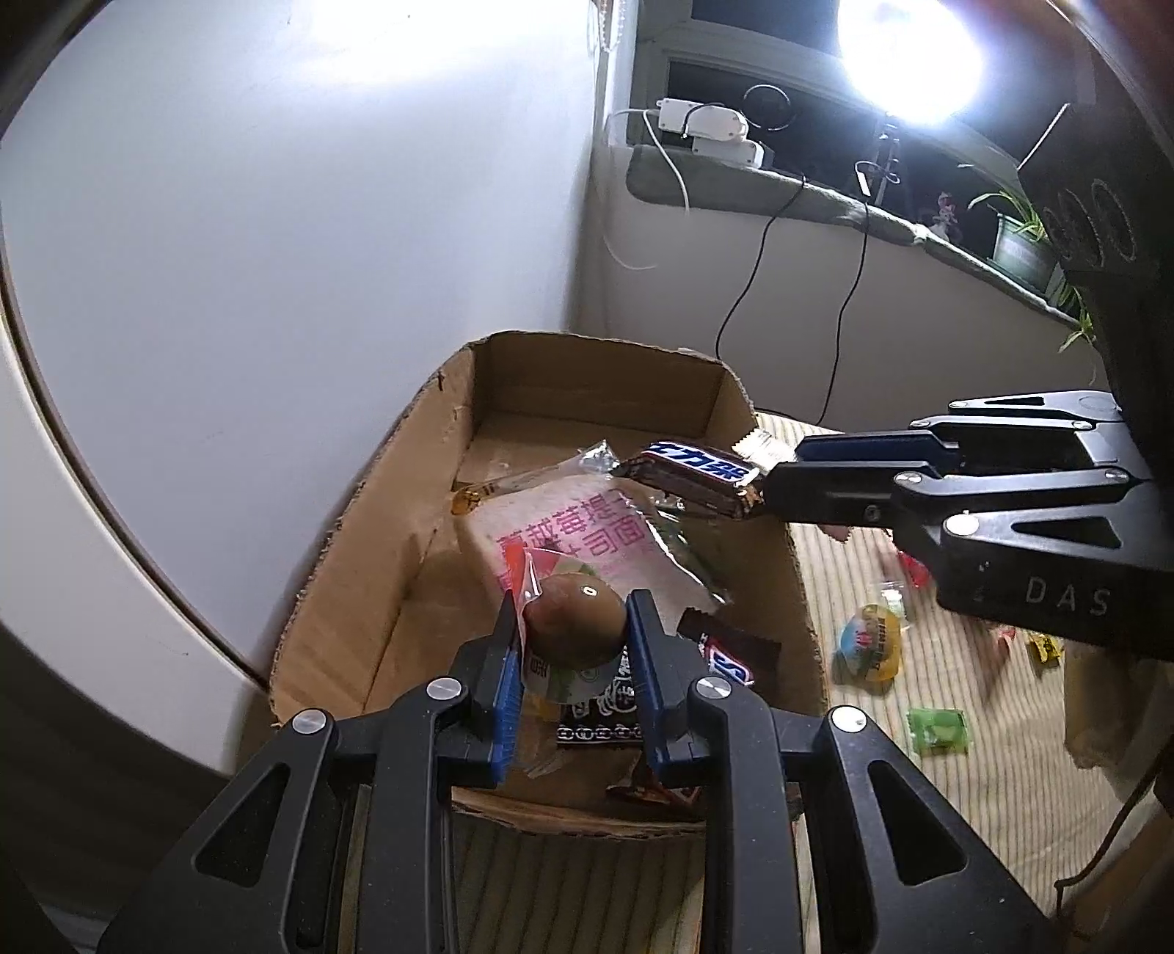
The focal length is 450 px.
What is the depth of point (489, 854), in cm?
12.1
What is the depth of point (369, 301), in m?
0.161
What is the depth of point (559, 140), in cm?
34.4
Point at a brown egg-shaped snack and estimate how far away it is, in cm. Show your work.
Pixel: (577, 617)
Endpoints: (524, 621), (624, 621)
Span in pixels = 624 - 524 = 100 px
True span ≈ 2.4 cm
Distance = focal length · true span / span in pixels = 450 · 2.4 / 100 = 10.8 cm
